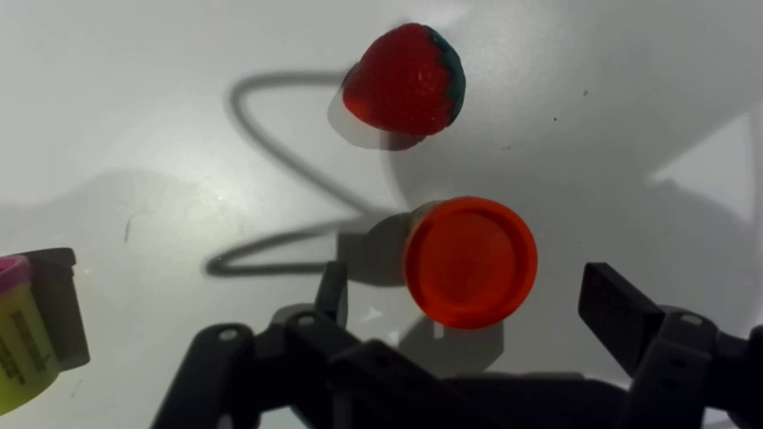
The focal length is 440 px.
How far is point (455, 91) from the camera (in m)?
0.168
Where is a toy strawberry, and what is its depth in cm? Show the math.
Location: (406, 81)
Endpoints: (365, 53), (457, 115)
Span in the image = √((457 − 365)² + (115 − 53)²) = 111 px
Real span ≈ 4.4 cm
Depth = focal length × real span / span in the image = 440 × 4.4 / 111 = 17.4 cm
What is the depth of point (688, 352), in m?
0.095
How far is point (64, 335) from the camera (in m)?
0.208
